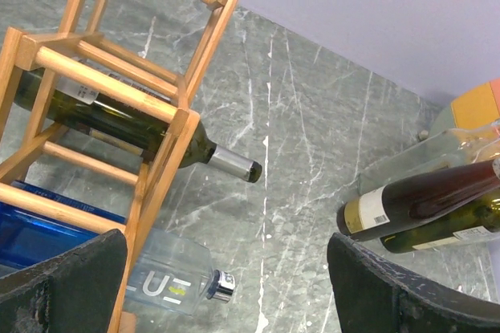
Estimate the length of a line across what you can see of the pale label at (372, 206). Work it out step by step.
Real size ≈ 5.2 cm
Edge pixels: (370, 192), (375, 225)
Apparent size = √((375 - 370)² + (225 - 192)²) = 33 px
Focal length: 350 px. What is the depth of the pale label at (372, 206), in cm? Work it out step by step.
Depth = focal length × real size / apparent size = 350 × 5.2 / 33 = 55.2 cm
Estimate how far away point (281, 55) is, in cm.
67.5
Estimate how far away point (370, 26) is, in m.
0.707
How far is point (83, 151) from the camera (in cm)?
44.0
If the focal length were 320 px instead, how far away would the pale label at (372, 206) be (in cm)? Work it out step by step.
Depth = focal length × real size / apparent size = 320 × 5.2 / 33 = 50.4 cm
